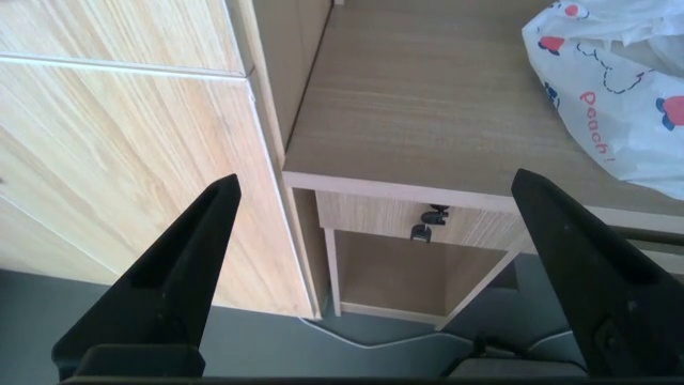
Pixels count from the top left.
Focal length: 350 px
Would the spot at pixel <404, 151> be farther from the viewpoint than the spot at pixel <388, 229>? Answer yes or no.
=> No
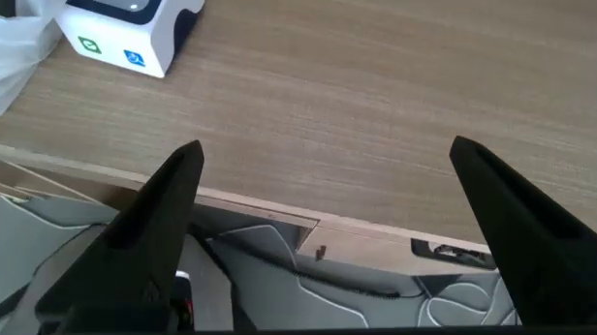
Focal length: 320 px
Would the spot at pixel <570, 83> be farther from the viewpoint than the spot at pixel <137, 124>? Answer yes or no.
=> Yes
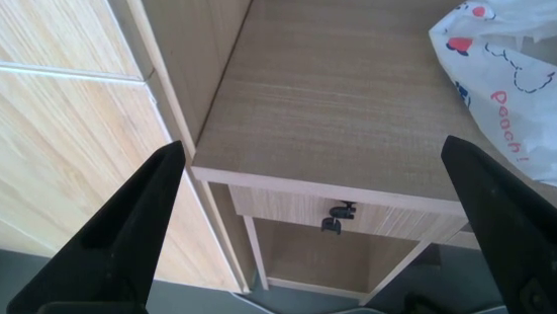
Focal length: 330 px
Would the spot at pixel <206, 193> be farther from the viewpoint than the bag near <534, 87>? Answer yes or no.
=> Yes
